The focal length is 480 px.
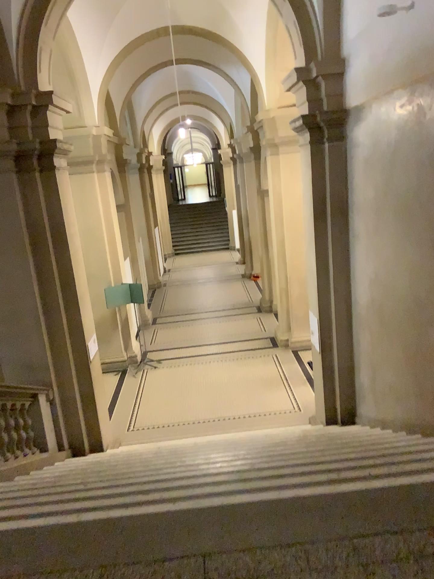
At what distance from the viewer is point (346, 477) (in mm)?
2484

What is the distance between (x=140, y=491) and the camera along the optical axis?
2.81m

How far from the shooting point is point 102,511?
2465 mm

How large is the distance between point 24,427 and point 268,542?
349 centimetres

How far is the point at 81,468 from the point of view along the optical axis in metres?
3.65

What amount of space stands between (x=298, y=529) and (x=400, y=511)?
464mm

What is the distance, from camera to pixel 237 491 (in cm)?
248

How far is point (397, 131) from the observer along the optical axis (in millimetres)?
3814

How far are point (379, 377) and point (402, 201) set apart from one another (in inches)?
69.6

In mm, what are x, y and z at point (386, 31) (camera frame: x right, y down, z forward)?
(1350, -1990, 3807)

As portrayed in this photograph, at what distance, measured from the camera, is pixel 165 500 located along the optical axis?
8.27 ft

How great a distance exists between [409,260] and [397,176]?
2.26ft

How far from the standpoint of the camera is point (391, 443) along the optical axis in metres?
3.36

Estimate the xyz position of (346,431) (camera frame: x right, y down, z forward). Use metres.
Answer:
(1.14, 1.31, 4.22)

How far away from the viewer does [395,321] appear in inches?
169

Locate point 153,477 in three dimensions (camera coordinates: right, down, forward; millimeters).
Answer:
(-403, 1256, 3113)
